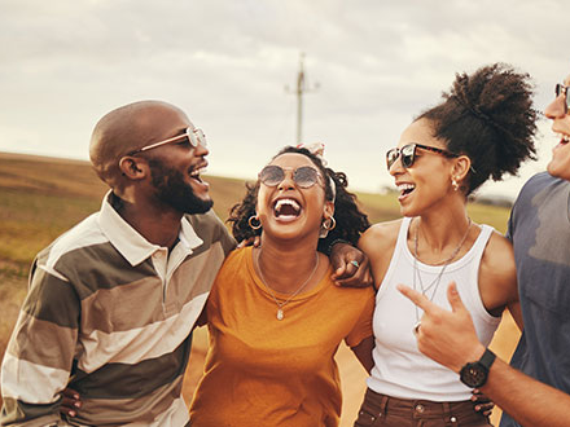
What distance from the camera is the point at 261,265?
363 cm

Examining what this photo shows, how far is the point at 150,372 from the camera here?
3488 millimetres

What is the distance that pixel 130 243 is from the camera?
10.9ft

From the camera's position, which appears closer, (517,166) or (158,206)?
(158,206)

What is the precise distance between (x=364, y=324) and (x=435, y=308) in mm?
589

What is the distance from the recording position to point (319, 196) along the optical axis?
11.3ft

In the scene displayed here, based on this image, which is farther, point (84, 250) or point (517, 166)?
point (517, 166)

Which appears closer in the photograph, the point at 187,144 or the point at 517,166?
the point at 187,144

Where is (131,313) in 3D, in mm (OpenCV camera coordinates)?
(-516, 342, 3364)

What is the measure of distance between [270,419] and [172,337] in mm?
547

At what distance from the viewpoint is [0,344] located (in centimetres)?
928

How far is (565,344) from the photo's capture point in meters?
3.35

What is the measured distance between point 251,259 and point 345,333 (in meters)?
0.45

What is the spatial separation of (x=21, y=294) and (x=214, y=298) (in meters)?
9.02

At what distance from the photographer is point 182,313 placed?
11.7ft

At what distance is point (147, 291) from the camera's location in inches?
133

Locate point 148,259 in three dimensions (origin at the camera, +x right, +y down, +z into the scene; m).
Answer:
(-0.46, 0.16, 3.37)

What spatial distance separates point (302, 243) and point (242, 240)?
0.61 metres

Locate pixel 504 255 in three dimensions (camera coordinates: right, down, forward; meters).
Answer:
(0.83, 0.16, 3.62)

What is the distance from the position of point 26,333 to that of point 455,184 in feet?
5.26

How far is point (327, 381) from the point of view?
3.91 meters
